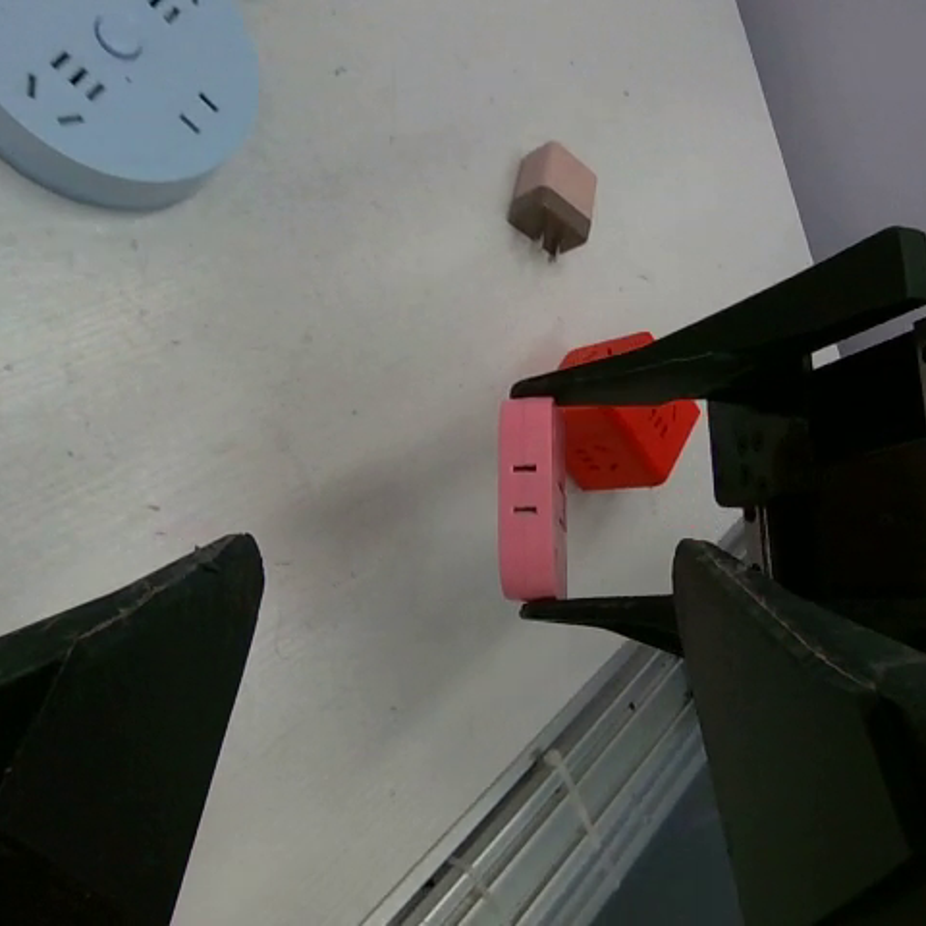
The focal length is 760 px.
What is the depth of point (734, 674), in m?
0.11
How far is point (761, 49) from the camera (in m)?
0.64
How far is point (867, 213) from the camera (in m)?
0.65
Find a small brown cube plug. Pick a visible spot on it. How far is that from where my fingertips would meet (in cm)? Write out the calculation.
Where the fingertips would meet: at (463, 555), depth ≈ 14.9 cm
Small brown cube plug: at (554, 193), depth ≈ 40.2 cm
Forward = object depth − fingertip depth = 40.2 − 14.9 = 25.3 cm
Right of the fingertips ≈ 3.9 cm
Down from the fingertips ≈ -16.4 cm
Straight-line distance = √(forward² + right² + down²) = √(25.3² + 3.9² + (-16.4)²) = 30.4 cm
